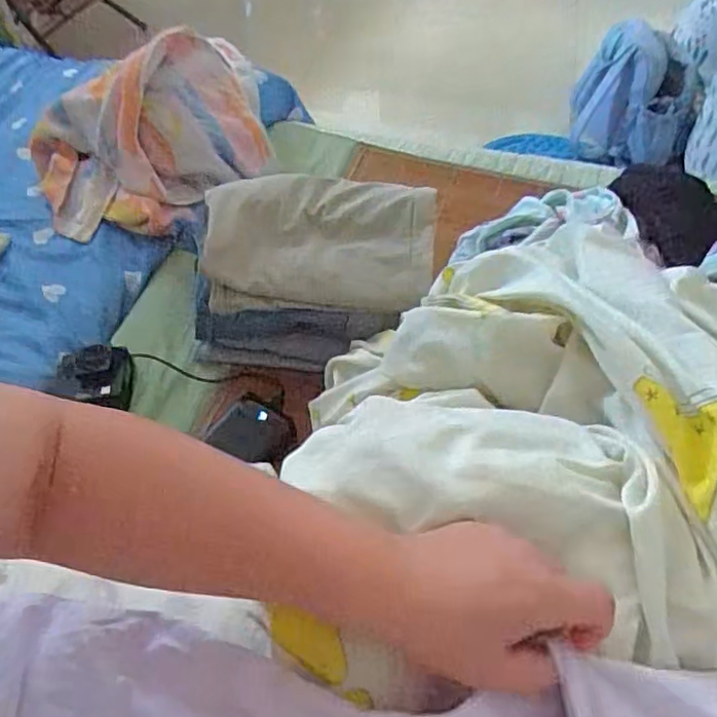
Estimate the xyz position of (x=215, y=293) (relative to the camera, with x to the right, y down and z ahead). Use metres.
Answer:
(-0.152, -0.071, 0.671)

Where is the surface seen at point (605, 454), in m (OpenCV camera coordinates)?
(0.154, 0.059, 0.418)

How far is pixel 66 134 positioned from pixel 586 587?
0.912 meters

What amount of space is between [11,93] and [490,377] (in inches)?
40.86

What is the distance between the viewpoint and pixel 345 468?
39.5cm

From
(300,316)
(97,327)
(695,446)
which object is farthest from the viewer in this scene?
(97,327)

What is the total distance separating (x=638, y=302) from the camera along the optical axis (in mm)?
494

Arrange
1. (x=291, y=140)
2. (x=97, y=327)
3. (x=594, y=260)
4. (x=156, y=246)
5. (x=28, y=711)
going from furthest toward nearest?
(x=291, y=140) > (x=156, y=246) > (x=97, y=327) > (x=594, y=260) > (x=28, y=711)

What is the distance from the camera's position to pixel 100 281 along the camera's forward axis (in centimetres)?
83.1

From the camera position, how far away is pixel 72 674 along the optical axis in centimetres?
35.9

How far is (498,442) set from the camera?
1.364 ft

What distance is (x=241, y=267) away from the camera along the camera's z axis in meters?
0.682

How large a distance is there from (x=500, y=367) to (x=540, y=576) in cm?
21.2

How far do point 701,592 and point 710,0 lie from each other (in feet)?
6.375

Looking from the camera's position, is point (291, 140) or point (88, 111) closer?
point (88, 111)

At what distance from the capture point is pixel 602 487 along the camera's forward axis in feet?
1.308

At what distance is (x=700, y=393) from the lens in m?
0.415

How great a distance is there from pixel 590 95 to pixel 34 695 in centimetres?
176.7

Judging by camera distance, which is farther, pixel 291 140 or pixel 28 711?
pixel 291 140

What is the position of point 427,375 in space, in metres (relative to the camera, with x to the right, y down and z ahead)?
(0.058, 0.012, 0.557)

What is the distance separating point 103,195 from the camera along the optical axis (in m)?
0.868

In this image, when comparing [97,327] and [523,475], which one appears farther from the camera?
[97,327]

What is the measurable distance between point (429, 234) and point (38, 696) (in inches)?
21.19
